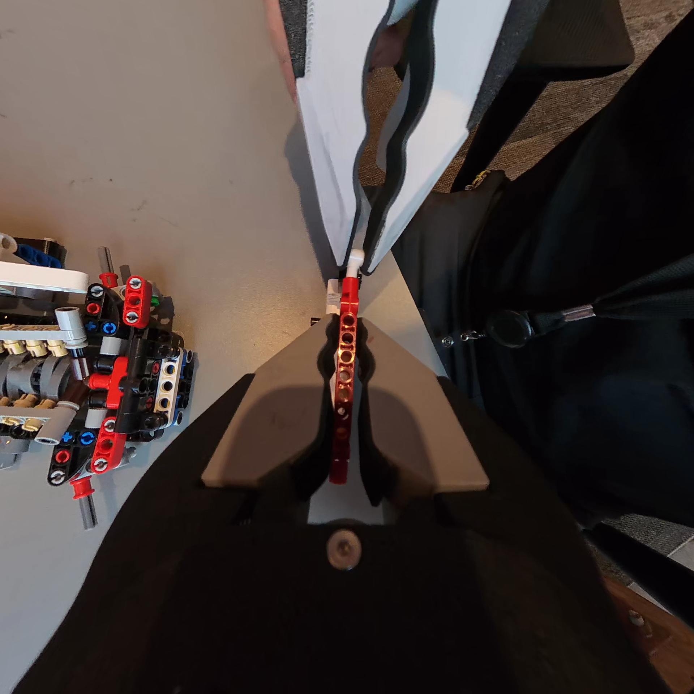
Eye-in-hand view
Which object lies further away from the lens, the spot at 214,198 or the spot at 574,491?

The spot at 574,491.

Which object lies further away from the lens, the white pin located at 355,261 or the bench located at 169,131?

The bench.

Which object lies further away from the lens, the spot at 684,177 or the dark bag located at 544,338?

The dark bag located at 544,338.

